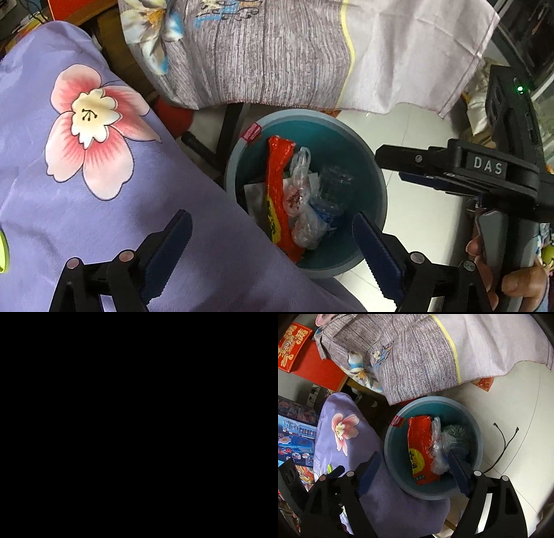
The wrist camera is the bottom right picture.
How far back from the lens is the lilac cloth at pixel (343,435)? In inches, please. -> Approximately 10.4 inches.
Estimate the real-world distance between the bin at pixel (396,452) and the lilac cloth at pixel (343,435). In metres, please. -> Roughly 0.171 metres in a straight line.
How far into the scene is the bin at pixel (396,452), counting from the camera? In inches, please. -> Depth: 11.4 inches.
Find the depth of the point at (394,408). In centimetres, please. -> It's about 76.3 centimetres away.
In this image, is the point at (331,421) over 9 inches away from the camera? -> yes
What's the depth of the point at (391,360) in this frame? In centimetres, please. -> About 26.8 centimetres.
